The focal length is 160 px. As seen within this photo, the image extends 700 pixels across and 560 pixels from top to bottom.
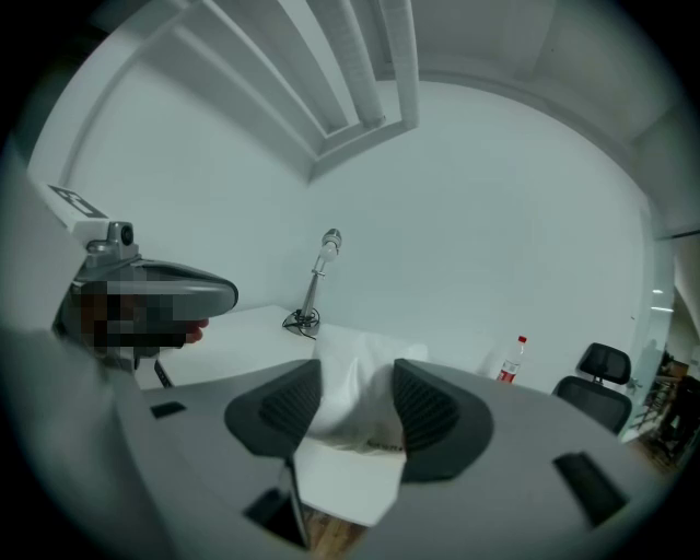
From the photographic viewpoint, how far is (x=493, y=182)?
555mm

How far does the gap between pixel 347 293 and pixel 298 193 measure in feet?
1.97

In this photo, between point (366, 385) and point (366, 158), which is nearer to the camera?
point (366, 385)

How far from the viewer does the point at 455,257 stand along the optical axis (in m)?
0.62

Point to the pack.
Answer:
(353, 411)

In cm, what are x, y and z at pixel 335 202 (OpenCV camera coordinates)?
(-8.8, -39.2, 79.7)

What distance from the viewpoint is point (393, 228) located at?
27.66 inches

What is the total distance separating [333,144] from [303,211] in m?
0.45

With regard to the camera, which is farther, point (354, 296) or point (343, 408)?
point (354, 296)

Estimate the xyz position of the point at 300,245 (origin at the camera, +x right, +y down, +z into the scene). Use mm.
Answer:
(-281, -183, 857)

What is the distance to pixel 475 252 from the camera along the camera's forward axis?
0.59 metres

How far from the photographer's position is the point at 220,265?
53.1 centimetres

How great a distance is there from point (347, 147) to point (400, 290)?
32.97 inches

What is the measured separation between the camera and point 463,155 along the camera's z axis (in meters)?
0.60

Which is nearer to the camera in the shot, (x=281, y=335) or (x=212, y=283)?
(x=212, y=283)

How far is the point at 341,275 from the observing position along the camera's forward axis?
0.78 meters

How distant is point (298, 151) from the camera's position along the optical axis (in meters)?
0.71

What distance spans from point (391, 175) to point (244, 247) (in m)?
0.74
